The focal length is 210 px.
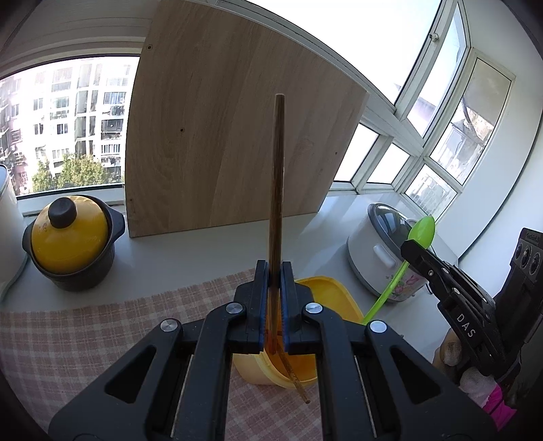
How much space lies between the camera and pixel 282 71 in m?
0.307

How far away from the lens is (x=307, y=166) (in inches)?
20.11

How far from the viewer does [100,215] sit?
9.44 inches

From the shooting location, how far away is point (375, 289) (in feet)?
1.450

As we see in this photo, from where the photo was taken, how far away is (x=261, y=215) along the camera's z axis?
523 mm

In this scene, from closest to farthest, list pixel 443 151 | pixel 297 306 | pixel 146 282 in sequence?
pixel 297 306 < pixel 146 282 < pixel 443 151

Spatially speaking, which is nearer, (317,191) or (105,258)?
(105,258)

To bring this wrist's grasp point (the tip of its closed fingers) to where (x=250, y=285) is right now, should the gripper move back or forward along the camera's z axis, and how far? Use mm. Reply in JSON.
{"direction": "back", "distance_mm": 33}

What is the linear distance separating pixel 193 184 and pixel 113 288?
0.231 m

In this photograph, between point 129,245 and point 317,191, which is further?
point 317,191

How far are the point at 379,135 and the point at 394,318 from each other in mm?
778

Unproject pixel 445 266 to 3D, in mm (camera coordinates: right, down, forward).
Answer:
(156, 45, 138)

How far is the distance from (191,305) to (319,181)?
0.457 meters

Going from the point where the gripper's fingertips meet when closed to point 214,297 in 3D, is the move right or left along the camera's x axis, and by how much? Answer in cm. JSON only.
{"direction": "left", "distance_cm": 9.6}

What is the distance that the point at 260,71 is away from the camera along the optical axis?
28.7 centimetres

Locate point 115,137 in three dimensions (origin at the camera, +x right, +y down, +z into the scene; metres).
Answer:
(-0.307, -0.156, 0.305)

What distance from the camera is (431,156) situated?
49.32 inches

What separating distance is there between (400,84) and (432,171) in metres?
0.932

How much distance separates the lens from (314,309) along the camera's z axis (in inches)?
3.09

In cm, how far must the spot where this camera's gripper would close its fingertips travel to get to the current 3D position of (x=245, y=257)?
29.8

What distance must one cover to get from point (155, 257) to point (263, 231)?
0.849 feet

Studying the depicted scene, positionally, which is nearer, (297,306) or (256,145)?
(297,306)

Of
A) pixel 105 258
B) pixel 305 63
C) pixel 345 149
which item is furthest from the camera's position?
pixel 345 149

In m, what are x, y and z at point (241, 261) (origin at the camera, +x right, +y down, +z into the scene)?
(-0.061, 0.089, 0.407)

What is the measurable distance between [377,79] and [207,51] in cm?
67.2

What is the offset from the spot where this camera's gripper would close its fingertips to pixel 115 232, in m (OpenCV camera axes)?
(-0.230, -0.012, 0.114)

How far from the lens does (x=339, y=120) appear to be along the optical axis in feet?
1.545
